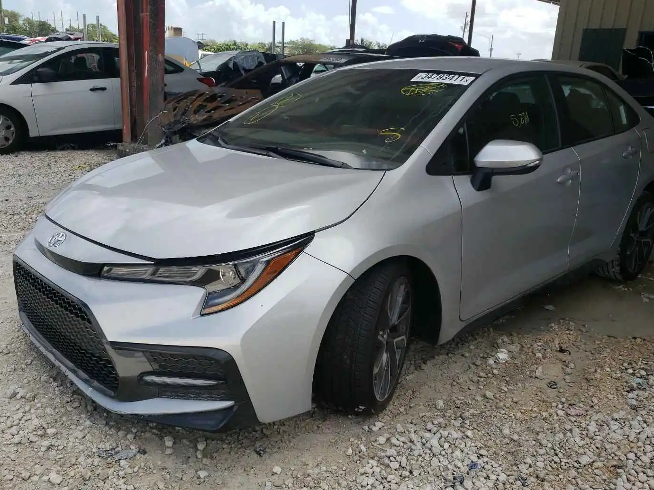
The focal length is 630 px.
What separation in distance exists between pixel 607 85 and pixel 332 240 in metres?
2.59

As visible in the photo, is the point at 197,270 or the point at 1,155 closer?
the point at 197,270

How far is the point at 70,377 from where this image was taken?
2383mm

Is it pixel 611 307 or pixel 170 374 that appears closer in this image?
pixel 170 374

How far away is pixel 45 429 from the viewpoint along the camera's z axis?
2.43 m

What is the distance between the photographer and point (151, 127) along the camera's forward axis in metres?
7.59

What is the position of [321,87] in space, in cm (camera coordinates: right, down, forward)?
(-3, -86, 346)

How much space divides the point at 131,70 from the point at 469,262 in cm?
642

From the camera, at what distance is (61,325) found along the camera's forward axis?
7.76ft

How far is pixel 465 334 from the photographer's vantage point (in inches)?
122

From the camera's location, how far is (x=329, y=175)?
8.27 feet

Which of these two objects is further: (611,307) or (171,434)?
(611,307)

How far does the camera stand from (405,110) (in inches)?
115

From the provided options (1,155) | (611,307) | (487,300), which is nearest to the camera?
(487,300)

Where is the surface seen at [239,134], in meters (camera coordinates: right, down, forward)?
(-0.45, -0.57, 3.23)

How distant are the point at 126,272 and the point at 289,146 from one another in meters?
1.05

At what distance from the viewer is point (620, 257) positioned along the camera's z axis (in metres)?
4.04

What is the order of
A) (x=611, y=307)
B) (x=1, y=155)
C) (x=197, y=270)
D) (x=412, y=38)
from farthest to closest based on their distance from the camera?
(x=412, y=38) → (x=1, y=155) → (x=611, y=307) → (x=197, y=270)

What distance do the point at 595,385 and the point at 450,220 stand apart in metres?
1.14

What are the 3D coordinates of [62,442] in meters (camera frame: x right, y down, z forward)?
(-1.00, 0.75, 2.36)

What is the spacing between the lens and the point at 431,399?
279cm

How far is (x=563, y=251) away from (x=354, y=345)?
167cm

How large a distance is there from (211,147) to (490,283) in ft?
4.94
